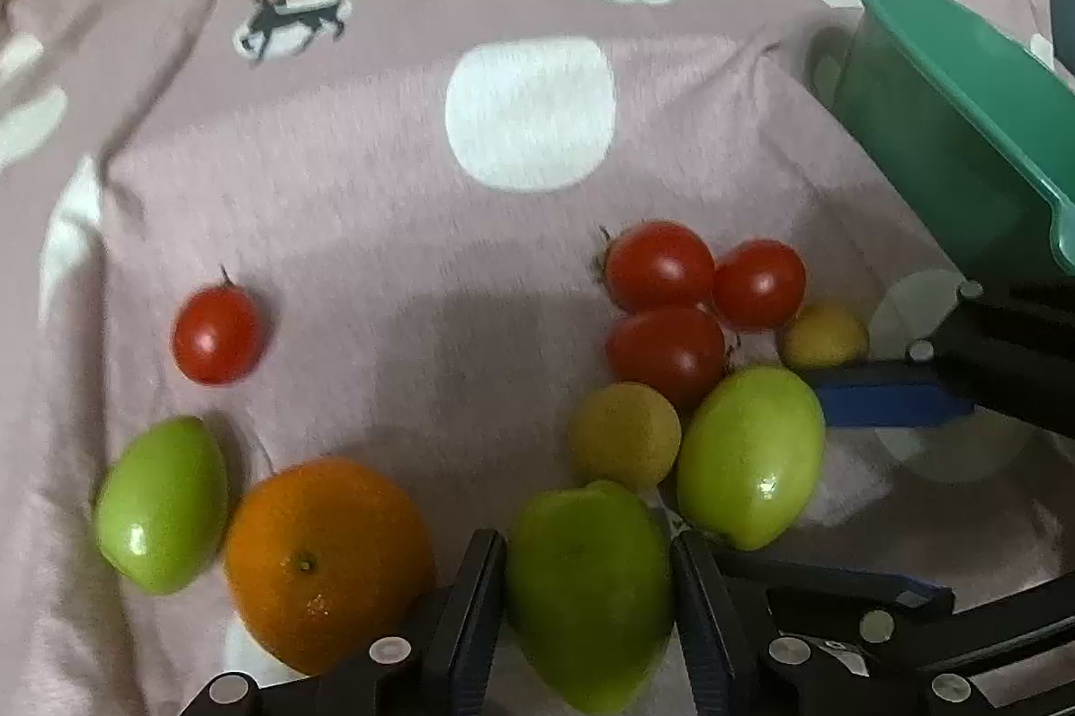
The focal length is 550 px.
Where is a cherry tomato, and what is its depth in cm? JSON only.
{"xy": [659, 261], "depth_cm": 15.0}
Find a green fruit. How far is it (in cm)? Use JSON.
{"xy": [749, 469], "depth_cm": 11.9}
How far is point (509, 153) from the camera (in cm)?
18.5
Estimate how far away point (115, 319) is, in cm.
12.4
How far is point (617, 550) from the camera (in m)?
0.102
